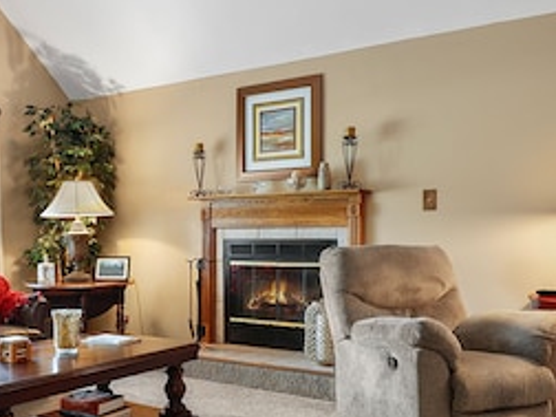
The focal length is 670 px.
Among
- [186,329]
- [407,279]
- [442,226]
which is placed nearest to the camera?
[407,279]

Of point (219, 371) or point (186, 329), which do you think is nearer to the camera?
point (219, 371)

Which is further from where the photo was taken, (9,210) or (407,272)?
(9,210)

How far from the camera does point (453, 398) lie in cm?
304

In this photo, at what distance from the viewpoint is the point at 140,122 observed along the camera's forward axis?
5852 millimetres

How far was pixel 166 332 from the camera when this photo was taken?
5.65m

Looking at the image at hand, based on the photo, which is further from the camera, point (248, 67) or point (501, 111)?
point (248, 67)

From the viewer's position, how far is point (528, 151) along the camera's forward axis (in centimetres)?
427

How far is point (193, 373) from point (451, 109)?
2.55 m

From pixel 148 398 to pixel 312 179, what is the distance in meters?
1.94

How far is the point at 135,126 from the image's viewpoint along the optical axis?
5877mm

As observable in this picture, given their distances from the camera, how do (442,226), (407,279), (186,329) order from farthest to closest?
(186,329) → (442,226) → (407,279)

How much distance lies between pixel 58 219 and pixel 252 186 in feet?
5.90

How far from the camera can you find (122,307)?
5.47 metres

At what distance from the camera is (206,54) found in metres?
5.32

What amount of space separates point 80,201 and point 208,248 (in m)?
1.10

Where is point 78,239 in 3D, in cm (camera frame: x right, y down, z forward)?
(-167, 26, 541)

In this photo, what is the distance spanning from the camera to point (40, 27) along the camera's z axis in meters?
5.61

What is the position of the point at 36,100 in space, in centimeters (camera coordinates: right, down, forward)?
(-219, -97, 588)

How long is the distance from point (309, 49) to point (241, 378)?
2417mm

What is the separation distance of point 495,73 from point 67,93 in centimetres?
377

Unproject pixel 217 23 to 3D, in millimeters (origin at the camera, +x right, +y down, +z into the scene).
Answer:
(-475, -1380, 5049)

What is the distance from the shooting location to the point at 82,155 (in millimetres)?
5510
